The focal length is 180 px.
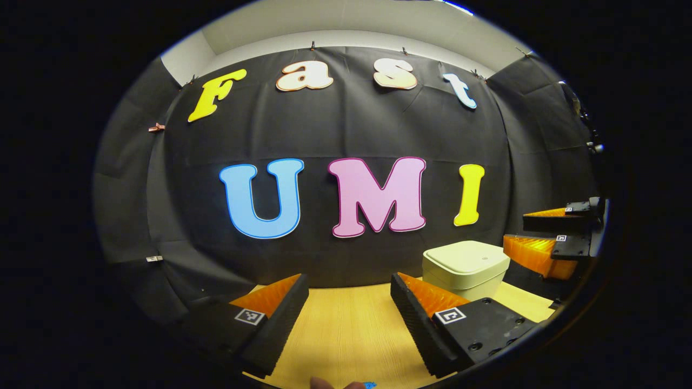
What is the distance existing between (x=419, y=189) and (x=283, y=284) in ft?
1.931

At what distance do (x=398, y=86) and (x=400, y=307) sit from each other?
0.810 m

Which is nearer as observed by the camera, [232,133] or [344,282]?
[232,133]

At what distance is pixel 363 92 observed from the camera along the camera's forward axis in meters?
0.556

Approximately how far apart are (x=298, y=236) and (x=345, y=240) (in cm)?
16.9

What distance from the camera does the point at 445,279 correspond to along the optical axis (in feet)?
0.977

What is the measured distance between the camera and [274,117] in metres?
0.534

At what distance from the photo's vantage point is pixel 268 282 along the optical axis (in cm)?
62.0

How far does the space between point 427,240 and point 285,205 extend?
56.0 cm

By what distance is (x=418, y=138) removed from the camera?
1.936 ft

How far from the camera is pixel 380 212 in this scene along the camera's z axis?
59.2 centimetres

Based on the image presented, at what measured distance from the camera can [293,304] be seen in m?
0.099

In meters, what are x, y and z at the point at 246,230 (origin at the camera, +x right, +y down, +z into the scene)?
(-0.371, 0.124, 0.554)

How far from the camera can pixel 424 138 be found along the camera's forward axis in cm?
59.6

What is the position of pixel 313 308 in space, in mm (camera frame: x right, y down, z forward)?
(-125, 456, 522)

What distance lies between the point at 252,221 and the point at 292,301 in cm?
54.6

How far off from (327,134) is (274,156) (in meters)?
0.204

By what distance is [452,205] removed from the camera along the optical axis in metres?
0.613

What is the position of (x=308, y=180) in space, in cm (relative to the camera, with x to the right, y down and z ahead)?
(-12.7, -7.7, 56.8)
